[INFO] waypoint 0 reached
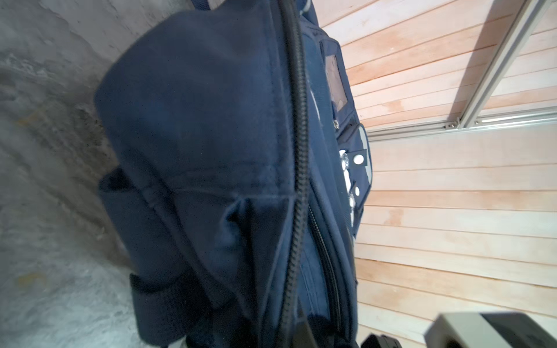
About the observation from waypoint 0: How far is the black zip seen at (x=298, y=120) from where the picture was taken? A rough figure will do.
7 centimeters
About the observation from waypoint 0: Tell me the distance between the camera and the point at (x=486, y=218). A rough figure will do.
59 centimeters
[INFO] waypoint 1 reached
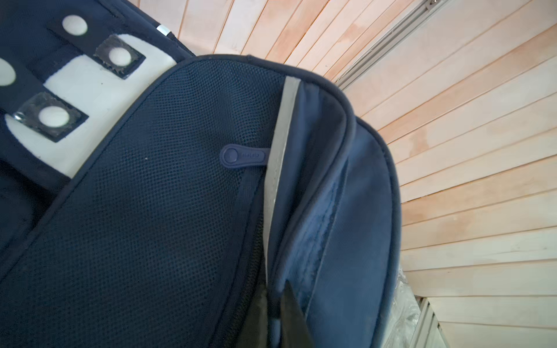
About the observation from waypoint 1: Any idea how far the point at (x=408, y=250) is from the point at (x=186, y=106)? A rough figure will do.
78 centimeters
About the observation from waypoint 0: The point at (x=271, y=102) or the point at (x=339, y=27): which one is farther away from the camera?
the point at (x=339, y=27)
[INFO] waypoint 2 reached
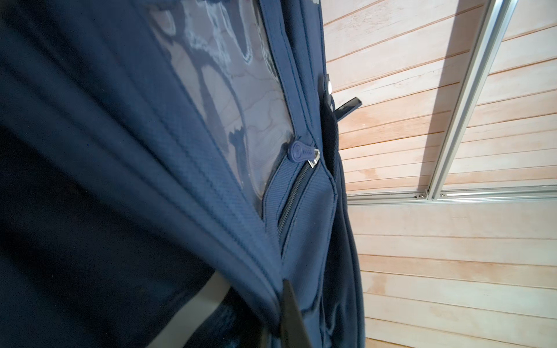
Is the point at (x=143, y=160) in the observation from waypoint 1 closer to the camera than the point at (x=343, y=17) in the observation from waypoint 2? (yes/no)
yes
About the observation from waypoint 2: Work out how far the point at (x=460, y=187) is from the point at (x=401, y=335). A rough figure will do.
51 centimeters
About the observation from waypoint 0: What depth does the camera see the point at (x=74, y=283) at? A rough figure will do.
10 centimeters
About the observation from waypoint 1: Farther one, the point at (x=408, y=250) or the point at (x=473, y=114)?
the point at (x=408, y=250)
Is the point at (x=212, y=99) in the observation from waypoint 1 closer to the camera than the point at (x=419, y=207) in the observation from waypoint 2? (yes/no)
yes
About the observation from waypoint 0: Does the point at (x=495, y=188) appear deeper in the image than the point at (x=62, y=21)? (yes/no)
yes
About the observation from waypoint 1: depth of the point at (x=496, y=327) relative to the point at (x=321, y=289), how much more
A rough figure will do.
44 centimeters
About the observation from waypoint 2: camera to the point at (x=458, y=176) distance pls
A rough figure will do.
66 centimeters
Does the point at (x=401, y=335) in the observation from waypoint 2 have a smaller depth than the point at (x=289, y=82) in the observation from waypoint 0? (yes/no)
no
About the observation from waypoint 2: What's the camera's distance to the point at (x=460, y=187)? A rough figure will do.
69 centimeters
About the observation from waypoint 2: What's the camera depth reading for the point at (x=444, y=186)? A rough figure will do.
70 centimeters
